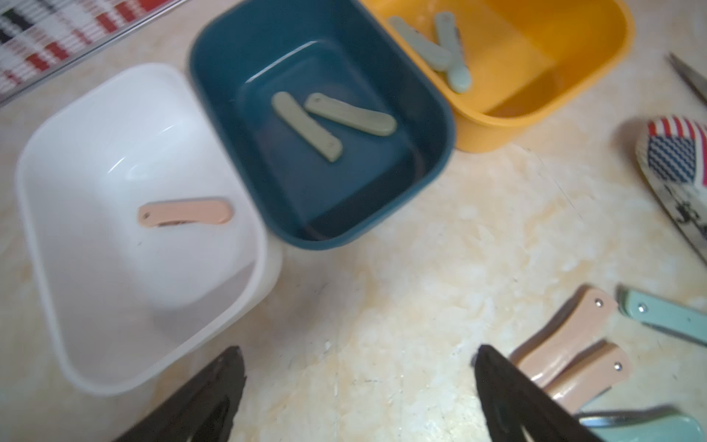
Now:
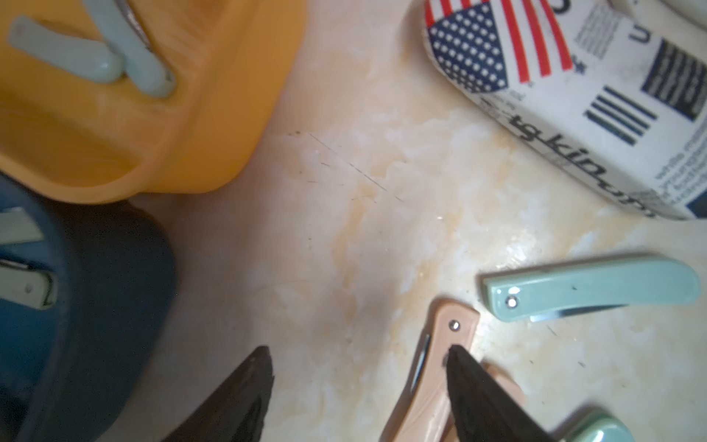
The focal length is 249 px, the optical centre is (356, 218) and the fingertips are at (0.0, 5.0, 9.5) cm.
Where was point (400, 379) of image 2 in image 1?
[541, 321]
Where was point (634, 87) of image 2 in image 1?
out of view
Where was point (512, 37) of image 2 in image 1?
[704, 162]
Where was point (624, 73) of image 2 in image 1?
out of view
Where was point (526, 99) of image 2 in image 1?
[702, 195]
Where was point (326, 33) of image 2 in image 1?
[568, 109]
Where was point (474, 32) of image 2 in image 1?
[681, 149]
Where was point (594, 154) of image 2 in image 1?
out of view
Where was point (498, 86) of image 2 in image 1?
[686, 181]
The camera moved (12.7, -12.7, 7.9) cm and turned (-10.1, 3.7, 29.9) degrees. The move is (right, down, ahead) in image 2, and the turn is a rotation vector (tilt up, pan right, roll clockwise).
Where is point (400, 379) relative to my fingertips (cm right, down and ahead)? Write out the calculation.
Match in image 1: (541, 321)
Lens distortion: small
Without the rotation = (541, 321) rotated by (10.1, -3.7, -29.9) degrees = (528, 178)
Disparity in y = 178 - 379 = -201 px
Pixels from centre = 178 - 218 = -40 px
Depth = (focal length * move down - pixels from centre * move ahead) / disparity = (249 * (-12.7) - (-40) * 7.9) / (-201) = (-3162.3 - (-316)) / (-201) = -2846.3 / (-201) = 14.2 cm
Right of the camera ≈ 2.5 cm
Down from the camera ≈ 8.7 cm
From the fingertips = (right, down, depth) - fingertips = (2.5, 8.7, 14.2) - (0.0, 5.0, 9.5) = (2.5, 3.7, 4.7) cm
Between the fingers? no
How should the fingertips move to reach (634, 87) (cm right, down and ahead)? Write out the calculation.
Match in image 1: out of view, so can't triangulate
Estimated depth ≈ 10.2 cm
Right of the camera ≈ 11.4 cm
Down from the camera ≈ -5.0 cm
From the fingertips = (right, down, depth) - fingertips = (11.4, -5.0, 10.2) - (0.0, 5.0, 9.5) = (11.4, -10.0, 0.7) cm
Between the fingers? no
